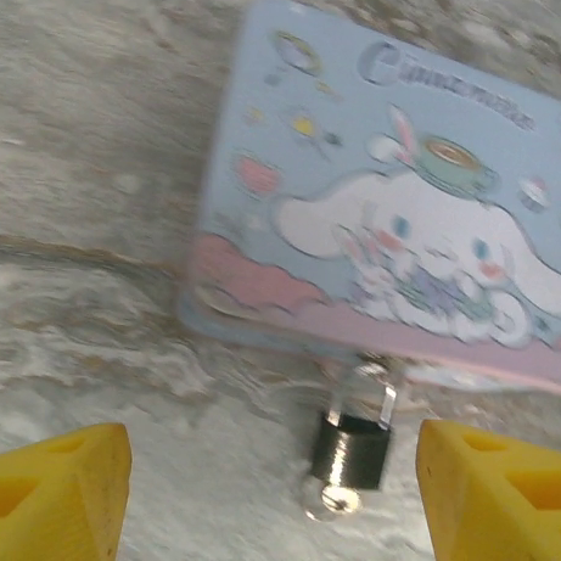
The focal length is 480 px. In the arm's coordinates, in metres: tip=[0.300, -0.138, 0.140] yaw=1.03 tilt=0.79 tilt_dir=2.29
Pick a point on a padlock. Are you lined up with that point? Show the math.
Padlock: at (349, 454)
Going straight down, the gripper lands at: (187, 431)
Gap right in the picture ≈ 0.066 m
Gap up in the picture ≈ -0.008 m
Picture right, in the arm's axes = (cos(yaw), sin(yaw)) = (cos(1.03), sin(1.03)) = (0.515, 0.857)
Picture up, in the arm's axes = (-sin(yaw), cos(yaw)) = (-0.857, 0.515)
Move = gap right × picture right + gap up × picture up = 0.066 × (0.515, 0.857) + (-0.008) × (-0.857, 0.515) = (0.041, 0.052) m
New position = tip + move = (0.300, -0.138) + (0.041, 0.052) = (0.341, -0.086) m
Distance to move = √(0.041² + 0.052²) = 0.066 m
Lined up (within 0.02 m)? 0.066 ≥ 0.02, so no
